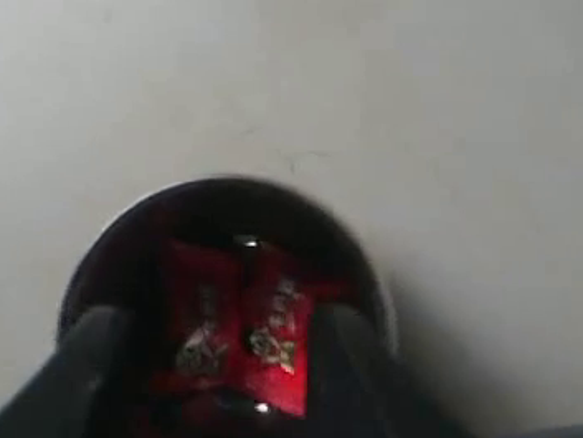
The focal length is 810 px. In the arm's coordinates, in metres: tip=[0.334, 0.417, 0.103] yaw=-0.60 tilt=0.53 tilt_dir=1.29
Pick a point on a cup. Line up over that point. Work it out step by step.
Cup: pixel (350, 258)
Going straight down, the gripper lands at: (276, 324)
Offset right in the picture ≈ 0.018 m
Offset up in the picture ≈ 0.016 m
Picture right, in the arm's axes = (cos(yaw), sin(yaw)) = (cos(-0.60), sin(-0.60)) = (0.825, -0.565)
Picture up, in the arm's axes = (-sin(yaw), cos(yaw)) = (0.565, 0.825)
Move = offset right · picture right + offset up · picture up = 0.018 · (0.825, -0.565) + 0.016 · (0.565, 0.825) = (0.024, 0.003) m
Goal = tip + move = (0.334, 0.417) + (0.024, 0.003) = (0.358, 0.420) m
Length of the move = √(0.024² + 0.003²) = 0.024 m
Lined up to begin with (within 0.02 m)? 0.024 ≥ 0.02, so no
